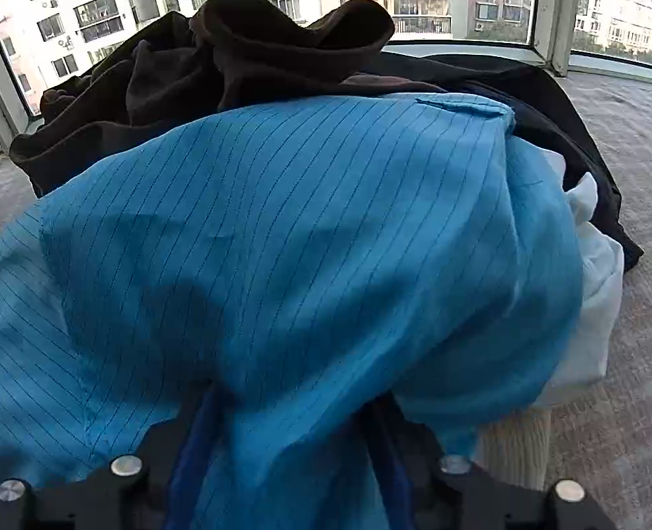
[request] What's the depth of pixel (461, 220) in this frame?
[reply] 8.4 centimeters
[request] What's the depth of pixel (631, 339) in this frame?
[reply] 23.0 centimeters
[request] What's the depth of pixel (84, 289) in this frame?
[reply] 10.7 centimeters
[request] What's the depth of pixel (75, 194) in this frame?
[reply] 11.6 centimeters
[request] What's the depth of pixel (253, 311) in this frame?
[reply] 9.2 centimeters
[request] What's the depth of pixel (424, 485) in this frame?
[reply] 6.7 centimeters
